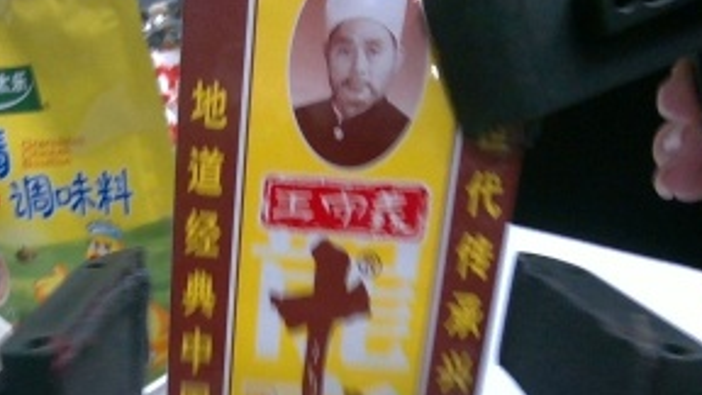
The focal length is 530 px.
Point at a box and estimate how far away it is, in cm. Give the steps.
Position in the image: (344, 208)
Edges: (175, 254), (496, 267)
Size in the image = sqrt((496 - 175)^2 + (267 - 254)^2) = 321 px
True size: about 4.8 cm
Distance from the camera = focal length * true size / size in the image = 530 * 4.8 / 321 = 7.9 cm
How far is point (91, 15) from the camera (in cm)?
19.8
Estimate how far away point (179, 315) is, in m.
0.082
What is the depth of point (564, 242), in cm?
49.0
